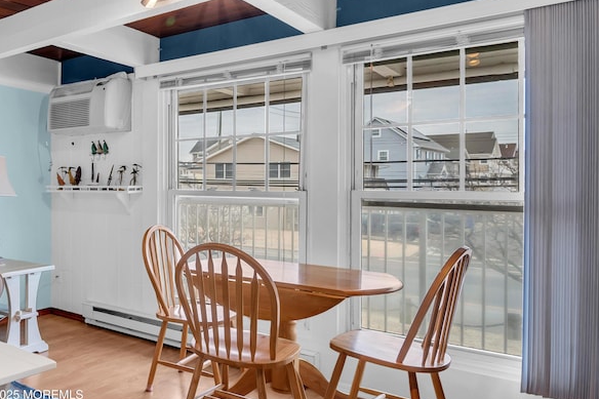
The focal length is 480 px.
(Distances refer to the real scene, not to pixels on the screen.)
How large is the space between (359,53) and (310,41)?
1.07ft

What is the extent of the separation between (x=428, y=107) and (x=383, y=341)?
49.9 inches

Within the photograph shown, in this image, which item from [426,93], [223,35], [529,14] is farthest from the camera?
[223,35]

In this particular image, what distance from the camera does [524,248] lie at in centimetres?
215

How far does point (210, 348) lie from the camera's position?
2.11 metres

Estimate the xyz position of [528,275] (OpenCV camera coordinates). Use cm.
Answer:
(103, 34, 213)

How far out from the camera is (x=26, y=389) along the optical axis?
2.73 m

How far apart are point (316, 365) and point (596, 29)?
88.2 inches

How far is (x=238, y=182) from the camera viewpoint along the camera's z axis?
3319 millimetres

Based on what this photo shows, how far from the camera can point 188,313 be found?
2.08 meters

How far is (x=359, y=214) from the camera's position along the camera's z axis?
9.11 feet

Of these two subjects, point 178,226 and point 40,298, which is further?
point 40,298

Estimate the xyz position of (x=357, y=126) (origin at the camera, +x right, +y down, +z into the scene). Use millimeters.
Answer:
(338, -425, 2781)

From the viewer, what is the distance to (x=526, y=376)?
213cm

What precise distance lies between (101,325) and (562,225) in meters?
3.48

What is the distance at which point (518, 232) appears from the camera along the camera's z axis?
2374 mm

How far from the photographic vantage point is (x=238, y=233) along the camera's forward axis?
3.39 metres

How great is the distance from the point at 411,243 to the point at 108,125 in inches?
97.5

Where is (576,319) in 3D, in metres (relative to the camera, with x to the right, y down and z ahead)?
(1.18, 0.51, 2.02)

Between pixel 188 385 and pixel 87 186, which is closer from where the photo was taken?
pixel 188 385

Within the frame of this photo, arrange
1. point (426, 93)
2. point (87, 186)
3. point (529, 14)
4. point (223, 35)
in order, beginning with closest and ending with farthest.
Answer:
point (529, 14) → point (426, 93) → point (223, 35) → point (87, 186)

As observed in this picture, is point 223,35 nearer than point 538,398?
No

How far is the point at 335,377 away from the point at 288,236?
1.23 meters
